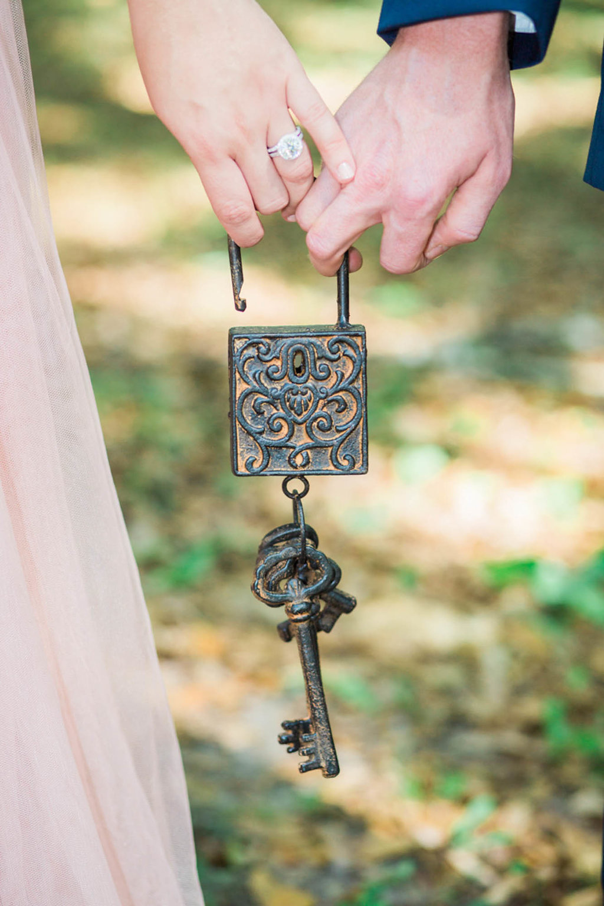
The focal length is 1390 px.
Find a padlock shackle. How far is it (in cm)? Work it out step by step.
Position in the image: (340, 278)
Edge pixels: (231, 271), (350, 297)
Apparent size = sqrt((350 - 231)**2 + (297 - 271)**2) = 122 px
Actual size ~ 7.5 cm
Depth = focal length * actual size / apparent size = 1390 * 7.5 / 122 = 85.5 cm
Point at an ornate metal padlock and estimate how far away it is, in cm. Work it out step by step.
Position in the image: (297, 445)
Edge pixels: (232, 242), (311, 767)
Apparent size = sqrt((311 - 232)**2 + (767 - 242)**2) = 531 px
Actual size ~ 33.1 cm
Depth = focal length * actual size / apparent size = 1390 * 33.1 / 531 = 86.6 cm
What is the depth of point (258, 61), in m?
0.77
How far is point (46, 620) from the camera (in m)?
0.77
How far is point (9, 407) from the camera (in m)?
0.75
